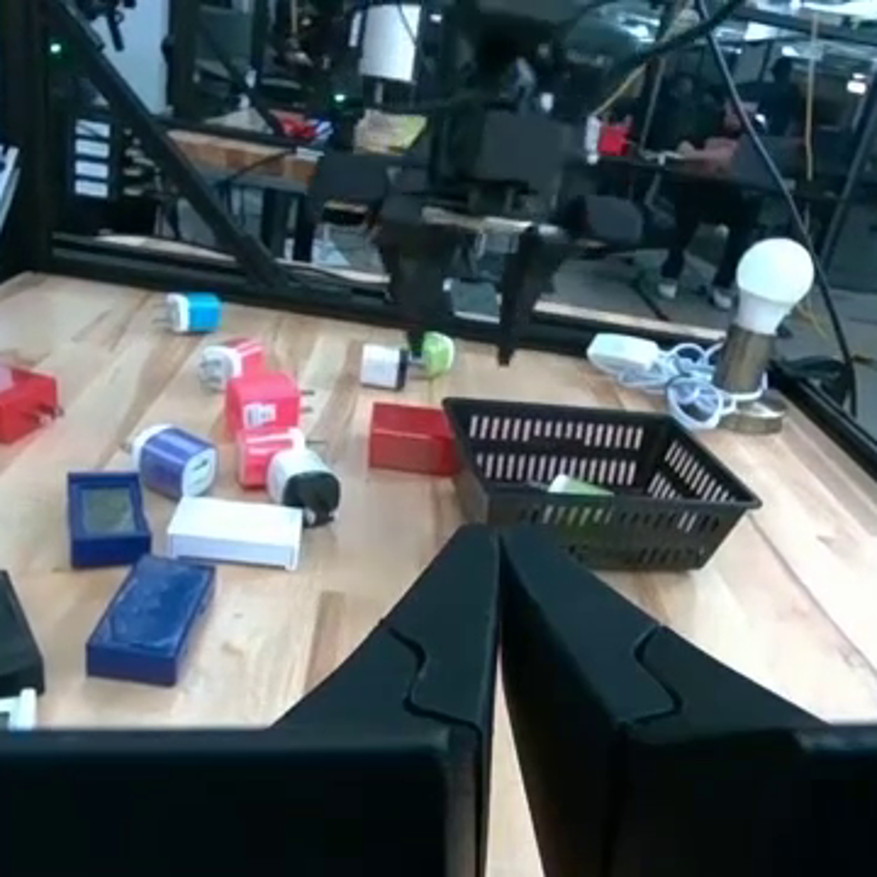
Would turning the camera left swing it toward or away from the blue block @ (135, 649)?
toward
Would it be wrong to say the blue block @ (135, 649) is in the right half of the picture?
yes
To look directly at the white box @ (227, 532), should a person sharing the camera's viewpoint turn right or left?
left
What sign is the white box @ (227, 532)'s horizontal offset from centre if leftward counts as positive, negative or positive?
positive
